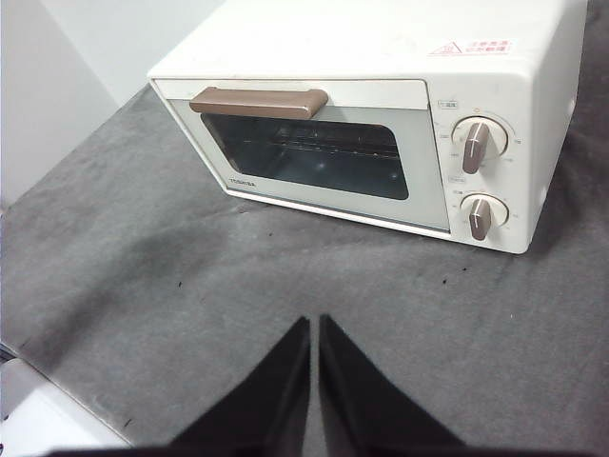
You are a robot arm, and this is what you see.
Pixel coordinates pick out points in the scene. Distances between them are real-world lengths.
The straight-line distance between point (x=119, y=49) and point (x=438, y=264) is 1129 mm.
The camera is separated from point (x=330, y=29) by 361 mm.
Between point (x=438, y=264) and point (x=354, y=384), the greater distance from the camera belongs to point (x=438, y=264).
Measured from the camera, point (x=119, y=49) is 1181 mm away.
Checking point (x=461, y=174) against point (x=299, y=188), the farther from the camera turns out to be point (x=299, y=188).
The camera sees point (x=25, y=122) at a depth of 1294 mm.
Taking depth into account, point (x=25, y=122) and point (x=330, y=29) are 1289 mm apart.
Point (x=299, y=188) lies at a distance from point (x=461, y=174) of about 205 mm.
